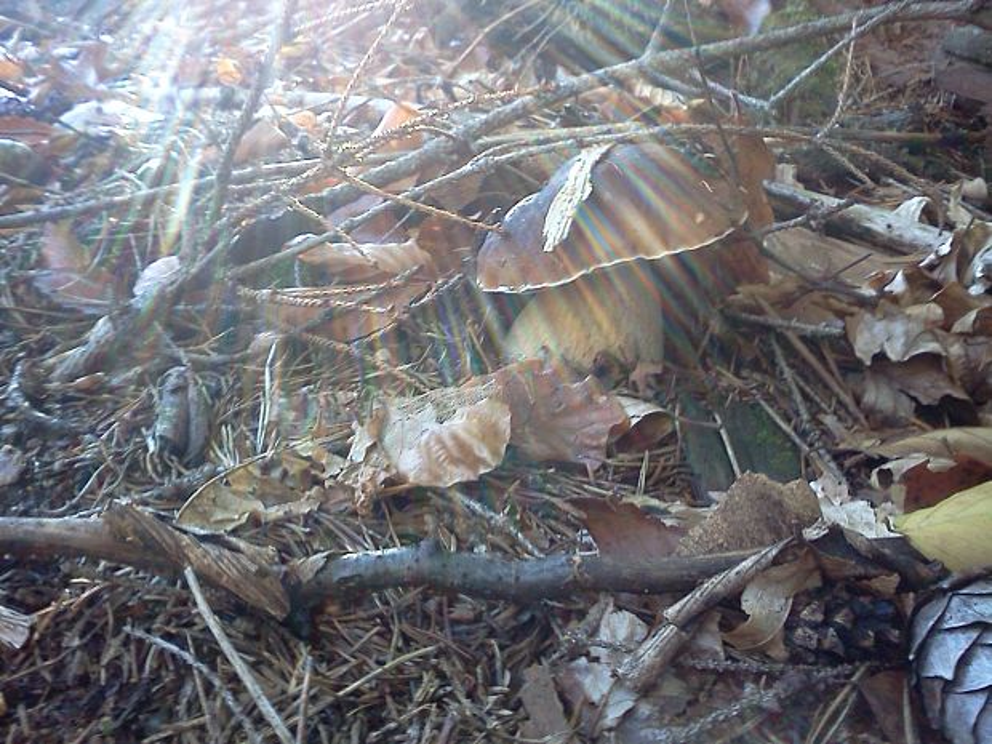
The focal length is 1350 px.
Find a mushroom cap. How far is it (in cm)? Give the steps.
Pixel: (612, 220)
Edges: (477, 261), (730, 184)
Size in the image = √((730 − 477)² + (261 − 184)²) = 264 px
Physical size ≈ 9.2 cm
Distance = focal length × physical size / size in the image = 1350 × 9.2 / 264 = 47.0 cm
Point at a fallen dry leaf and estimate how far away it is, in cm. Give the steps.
Pixel: (439, 436)
Edges: (352, 447), (509, 426)
Size in the image = √((509 − 352)² + (447 − 426)²) = 158 px
Physical size ≈ 5.1 cm
Distance = focal length × physical size / size in the image = 1350 × 5.1 / 158 = 43.6 cm
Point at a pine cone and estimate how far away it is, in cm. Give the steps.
Pixel: (842, 628)
Edges: (786, 624), (898, 629)
Size in the image = √((898 − 786)² + (629 − 624)²) = 112 px
Physical size ≈ 3.2 cm
Distance = focal length × physical size / size in the image = 1350 × 3.2 / 112 = 38.6 cm
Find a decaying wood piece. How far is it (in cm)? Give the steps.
Pixel: (858, 221)
Edges: (765, 189), (943, 244)
Size in the image = √((943 − 765)² + (244 − 189)²) = 186 px
Physical size ≈ 7.4 cm
Distance = focal length × physical size / size in the image = 1350 × 7.4 / 186 = 53.7 cm
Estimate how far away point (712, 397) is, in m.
0.483
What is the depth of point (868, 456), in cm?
45.6
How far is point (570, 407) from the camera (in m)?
0.454
